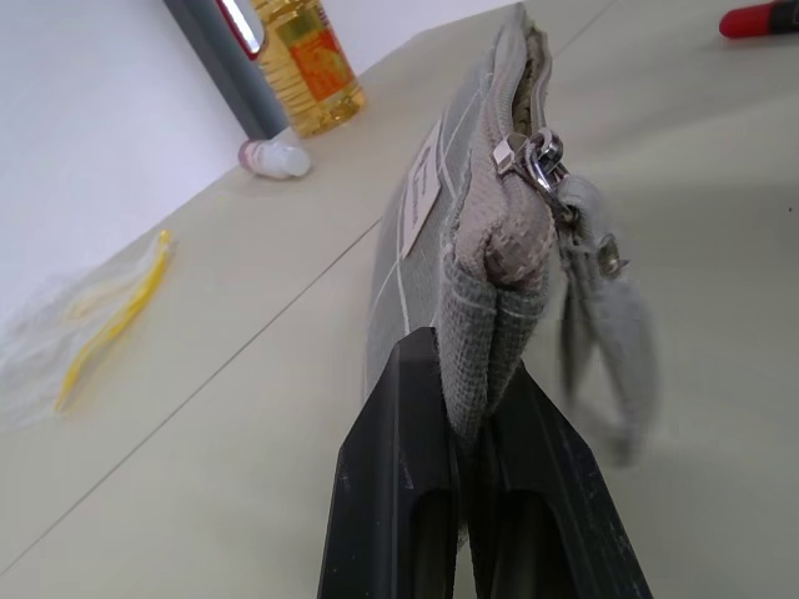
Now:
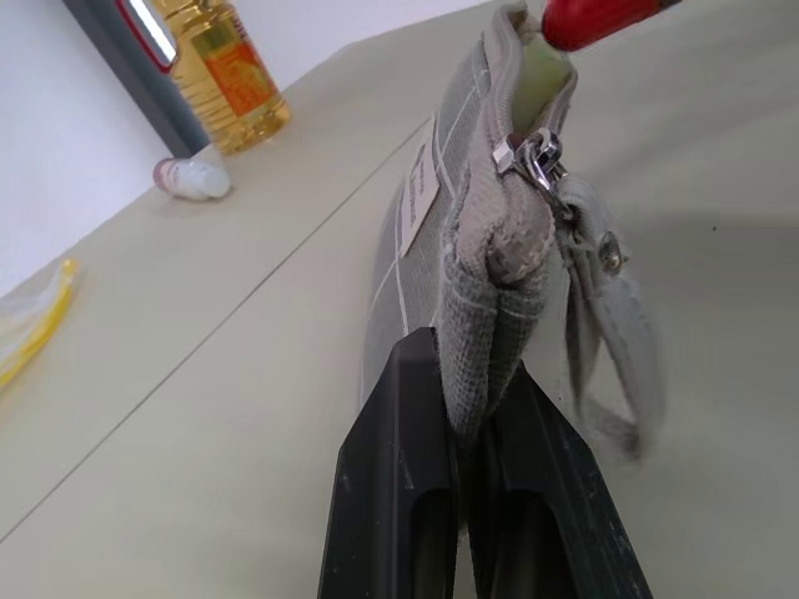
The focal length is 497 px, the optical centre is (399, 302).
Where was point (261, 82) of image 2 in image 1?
[340, 69]
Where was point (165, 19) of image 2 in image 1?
[255, 9]
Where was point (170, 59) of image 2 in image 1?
[258, 46]
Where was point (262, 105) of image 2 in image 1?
[340, 90]
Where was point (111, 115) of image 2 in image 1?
[198, 101]
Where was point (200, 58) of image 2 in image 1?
[284, 45]
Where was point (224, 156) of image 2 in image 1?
[301, 139]
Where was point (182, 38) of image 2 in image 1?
[270, 26]
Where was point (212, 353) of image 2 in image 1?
[296, 313]
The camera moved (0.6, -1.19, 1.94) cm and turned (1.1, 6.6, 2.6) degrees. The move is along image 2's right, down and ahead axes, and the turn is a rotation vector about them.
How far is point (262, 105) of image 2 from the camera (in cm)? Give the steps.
Match in image 1: (340, 90)
Lens distortion: small
Without the rotation = (340, 90) rotated by (-1.1, -6.6, -2.6) degrees = (272, 101)
Parallax in x = 272 - 262 = 10 px
Pixels from centre = 272 - 399 = -127 px
Depth = (focal length · move right - pixels from centre · move ahead) / parallax = (497 · 0.6 - (-127) · 1.94) / 10 = (298.2 - (-246.38)) / 10 = 544.58 / 10 = 54.5 cm
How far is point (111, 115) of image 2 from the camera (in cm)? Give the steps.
Match in image 1: (198, 101)
Lens distortion: small
Without the rotation = (198, 101) rotated by (-1.1, -6.6, -2.6) degrees = (120, 112)
Parallax in x = 120 - 111 = 9 px, too small to triangulate
Depth by eye ≈ 78.8 cm
